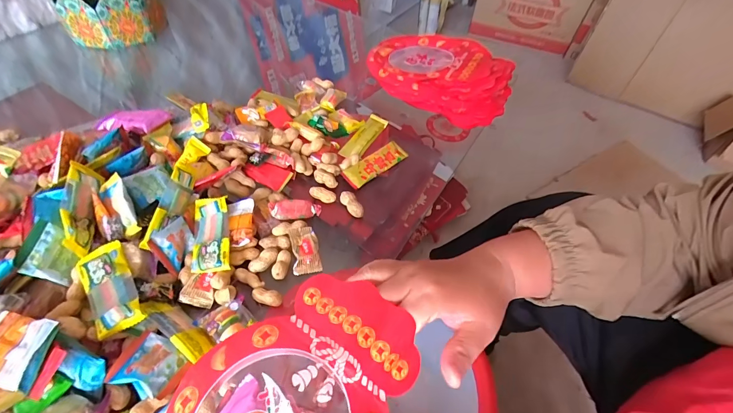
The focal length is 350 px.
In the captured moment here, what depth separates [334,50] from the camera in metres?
1.320

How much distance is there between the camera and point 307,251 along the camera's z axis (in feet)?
1.272

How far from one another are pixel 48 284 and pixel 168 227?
0.112 metres

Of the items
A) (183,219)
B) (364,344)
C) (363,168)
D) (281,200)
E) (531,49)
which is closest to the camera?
(364,344)

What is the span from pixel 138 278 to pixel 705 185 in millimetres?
540

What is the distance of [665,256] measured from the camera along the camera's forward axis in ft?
1.009

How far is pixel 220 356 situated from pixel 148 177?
0.225 metres

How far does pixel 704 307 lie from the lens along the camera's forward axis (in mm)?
279

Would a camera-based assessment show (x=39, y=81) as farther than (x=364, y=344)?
Yes

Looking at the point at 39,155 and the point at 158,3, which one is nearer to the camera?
the point at 39,155

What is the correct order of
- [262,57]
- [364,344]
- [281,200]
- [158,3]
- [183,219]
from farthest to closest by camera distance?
[262,57]
[158,3]
[281,200]
[183,219]
[364,344]

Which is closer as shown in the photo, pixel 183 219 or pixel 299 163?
pixel 183 219

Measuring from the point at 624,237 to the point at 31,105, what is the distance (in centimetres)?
98.9

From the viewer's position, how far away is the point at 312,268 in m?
0.385

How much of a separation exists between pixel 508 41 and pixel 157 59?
1.276m

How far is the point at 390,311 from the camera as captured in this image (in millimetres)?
270

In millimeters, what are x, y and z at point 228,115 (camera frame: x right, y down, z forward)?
(-205, -135, 515)

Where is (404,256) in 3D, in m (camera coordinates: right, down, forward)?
(0.104, 0.138, 0.948)

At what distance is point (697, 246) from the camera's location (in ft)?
0.987

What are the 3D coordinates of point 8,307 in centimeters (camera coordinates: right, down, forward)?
(-30.3, 8.5, 29.2)

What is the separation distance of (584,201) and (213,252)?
390 millimetres

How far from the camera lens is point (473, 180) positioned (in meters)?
1.093

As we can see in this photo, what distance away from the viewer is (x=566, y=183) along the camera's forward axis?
1.196 m
